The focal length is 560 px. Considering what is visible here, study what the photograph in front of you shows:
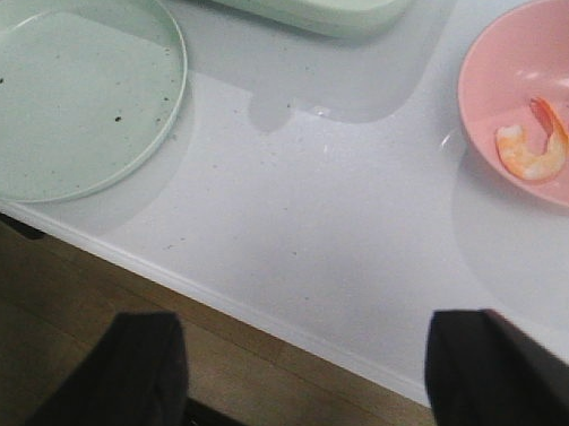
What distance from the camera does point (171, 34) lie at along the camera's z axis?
403 millimetres

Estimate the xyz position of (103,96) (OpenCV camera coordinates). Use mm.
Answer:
(-129, -83, 399)

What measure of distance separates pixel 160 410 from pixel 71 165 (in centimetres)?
32.1

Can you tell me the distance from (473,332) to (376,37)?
33.0 cm

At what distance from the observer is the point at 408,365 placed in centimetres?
31.5

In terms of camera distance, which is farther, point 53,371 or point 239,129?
point 53,371

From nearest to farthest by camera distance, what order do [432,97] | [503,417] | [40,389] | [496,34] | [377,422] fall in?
[503,417], [496,34], [432,97], [377,422], [40,389]

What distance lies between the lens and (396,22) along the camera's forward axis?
1.306 feet

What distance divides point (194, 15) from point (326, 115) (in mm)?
134

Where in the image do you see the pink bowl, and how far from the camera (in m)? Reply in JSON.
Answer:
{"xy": [497, 52], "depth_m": 0.326}

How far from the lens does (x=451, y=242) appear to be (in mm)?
337

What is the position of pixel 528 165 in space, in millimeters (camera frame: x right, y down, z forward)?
(146, -29, 333)

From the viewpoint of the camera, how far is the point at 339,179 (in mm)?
361

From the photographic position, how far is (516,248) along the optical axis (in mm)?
331

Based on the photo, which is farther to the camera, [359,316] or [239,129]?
[239,129]

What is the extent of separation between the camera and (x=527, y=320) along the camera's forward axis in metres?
0.32

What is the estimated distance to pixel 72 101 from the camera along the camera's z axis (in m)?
0.40

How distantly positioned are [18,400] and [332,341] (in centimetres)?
102.1
